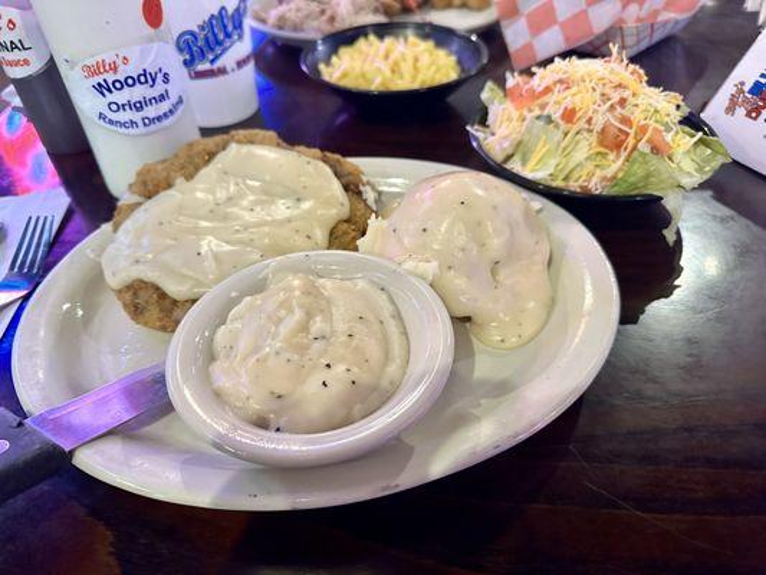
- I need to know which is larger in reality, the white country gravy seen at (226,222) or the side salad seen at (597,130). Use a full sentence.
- Between the white country gravy seen at (226,222) and the side salad seen at (597,130), the one that would be longer end to end is the side salad.
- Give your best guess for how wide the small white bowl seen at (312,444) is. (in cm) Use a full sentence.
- The physical width of the small white bowl seen at (312,444) comes out to 12.5 centimeters.
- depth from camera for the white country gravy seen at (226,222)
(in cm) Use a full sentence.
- From the lens, the white country gravy seen at (226,222) is about 45.7 centimeters away.
